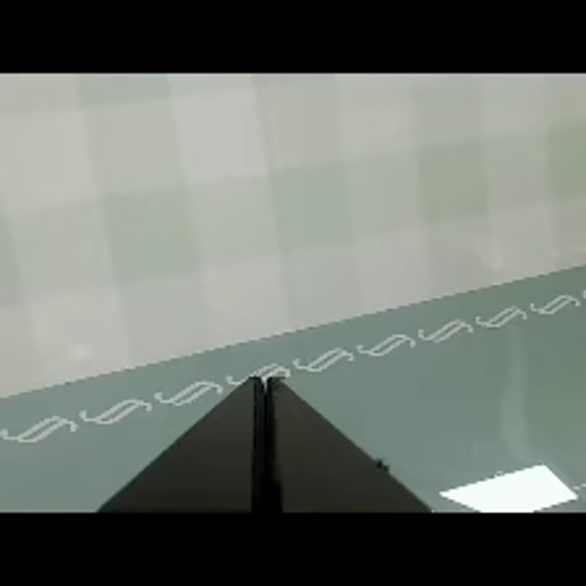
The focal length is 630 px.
Depth reading at pixel [503, 153], in cm? Tell me briefly. Pixel [503, 153] sits 33.2 centimetres from the camera.
Is it pixel [100, 239] or pixel [506, 299] that's closer to the camera? Use a full sentence. In the comparison between pixel [100, 239] and pixel [506, 299], the closer to the camera is pixel [100, 239].
Pixel [299, 378] — depth, in cm? Tell me briefly. The camera's distance to pixel [299, 378] comes out to 31.7 centimetres.
I want to know how far pixel [35, 349] is from the camera. Give it in cm. Tell me briefly. The distance between the lens and pixel [35, 349] is 27.9 centimetres.
Please estimate how far pixel [134, 459] lies from pixel [506, 299]. Give it in cm. Tell me briefly. As the crow flies, pixel [134, 459] to pixel [506, 299] is 21.3 centimetres.
How far from the camera would you say pixel [134, 459] is, in cm? Tell me briefly. Pixel [134, 459] lies at roughly 29.9 centimetres from the camera.
What is the depth value of pixel [153, 171], in cm? Tell me briefly. The camera is separated from pixel [153, 171] by 28.3 centimetres.
What's the length of the vector from pixel [299, 378] to pixel [35, 349], in cm? Use a full sentence. The real-world distance between pixel [299, 378] and pixel [35, 349] is approximately 12.6 centimetres.
